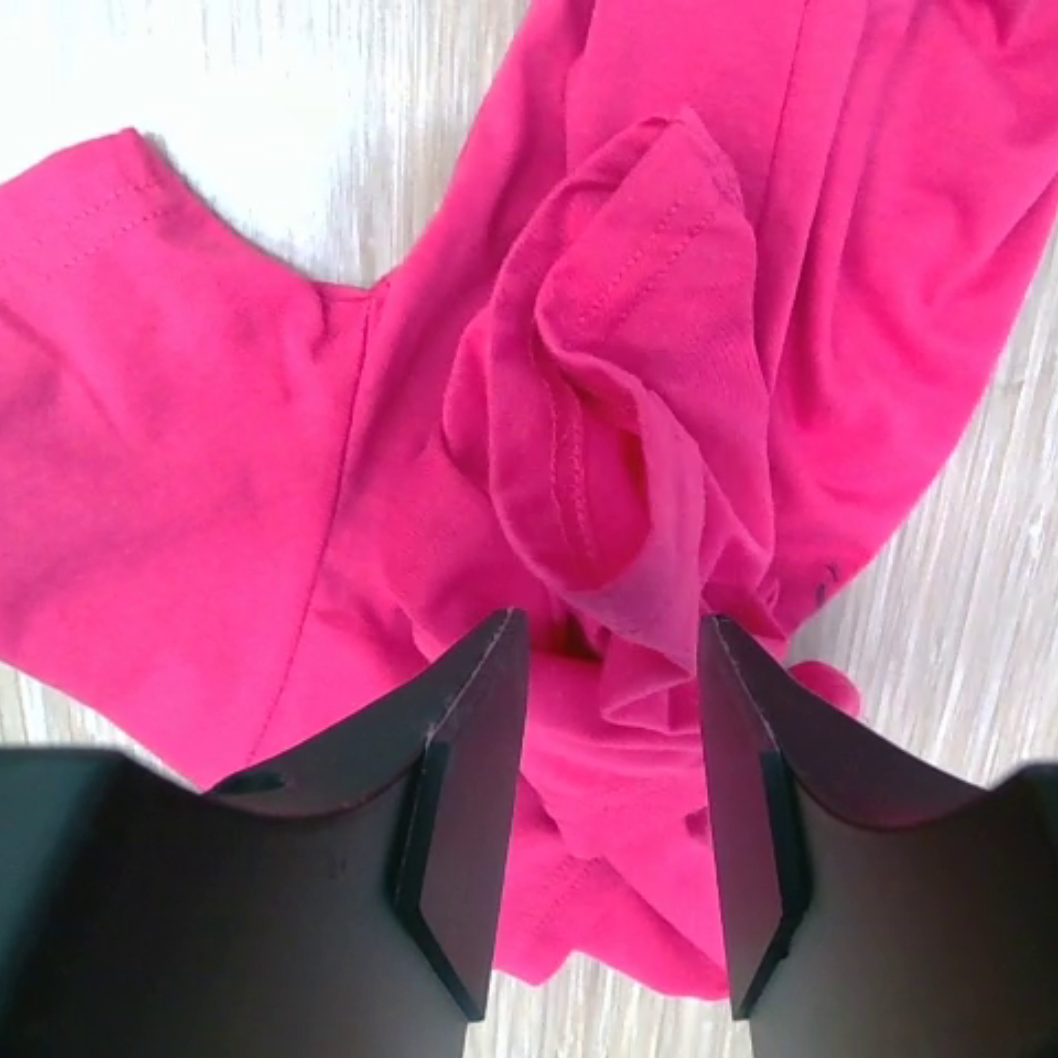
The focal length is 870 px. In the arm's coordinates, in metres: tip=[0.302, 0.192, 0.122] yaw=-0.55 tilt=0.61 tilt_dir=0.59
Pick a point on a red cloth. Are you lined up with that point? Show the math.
Red cloth: pixel (679, 347)
Spot straight below the gripper: (575, 583)
Gap right in the picture ≈ 0.039 m
Gap up in the picture ≈ 0.039 m
Picture right, in the arm's axes = (cos(yaw), sin(yaw)) = (cos(-0.55), sin(-0.55)) = (0.853, -0.523)
Picture up, in the arm's axes = (-sin(yaw), cos(yaw)) = (0.523, 0.853)
Move = gap right * picture right + gap up * picture up = 0.039 * (0.853, -0.523) + 0.039 * (0.523, 0.853) = (0.054, 0.013) m
Goal = tip + move = (0.302, 0.192) + (0.054, 0.013) = (0.356, 0.205) m
Distance to move = sqrt(0.054^2 + 0.013^2) = 0.056 m
Lined up (within 0.02 m)? 0.056 >= 0.02, so no
